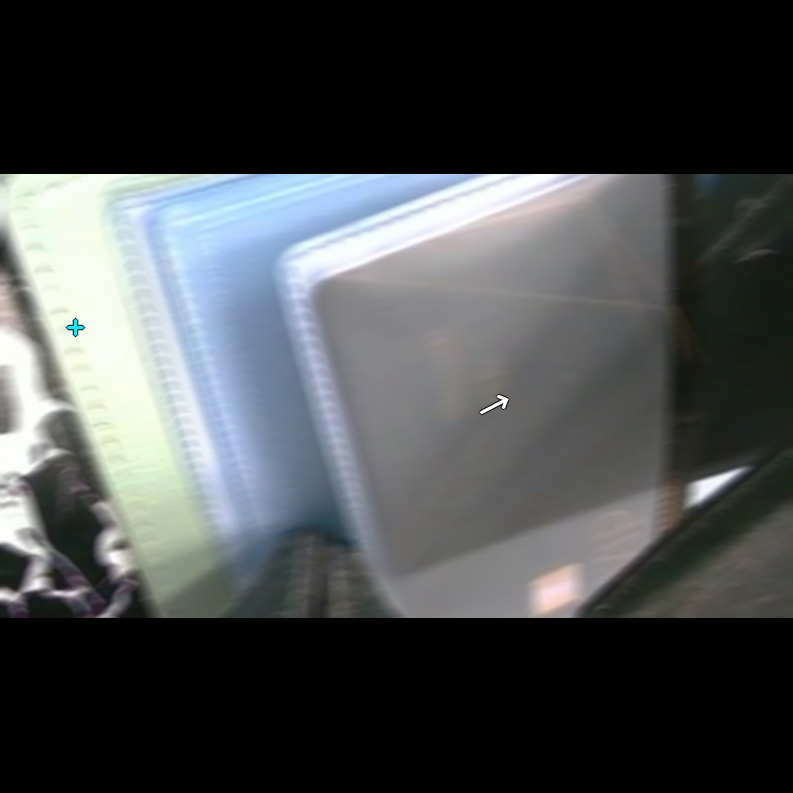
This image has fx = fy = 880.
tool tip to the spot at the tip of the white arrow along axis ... 1.0 centimetres.
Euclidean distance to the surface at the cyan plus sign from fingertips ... 5.7 centimetres.
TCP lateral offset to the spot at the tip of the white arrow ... 2.9 centimetres to the right.
